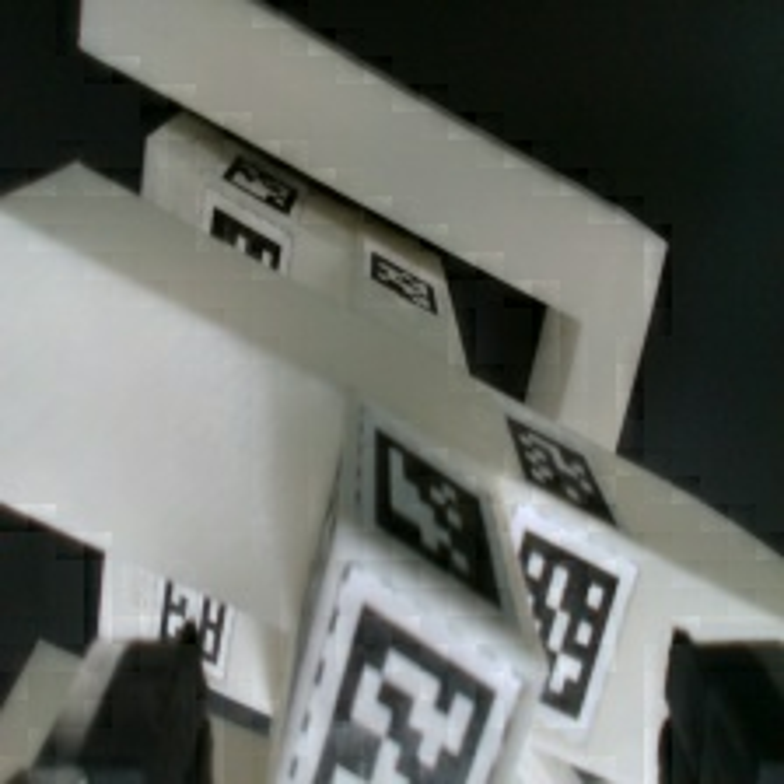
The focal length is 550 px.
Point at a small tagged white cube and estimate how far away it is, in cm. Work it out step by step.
Position in the image: (421, 659)
Endpoints: (314, 593), (538, 646)
Size in the image = sqrt((538 - 314)**2 + (646 - 593)**2) = 230 px
Physical size ~ 3.1 cm
Distance from the camera = focal length * physical size / size in the image = 550 * 3.1 / 230 = 7.4 cm
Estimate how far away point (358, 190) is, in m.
0.164
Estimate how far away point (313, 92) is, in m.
0.157
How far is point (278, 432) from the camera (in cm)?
10.1
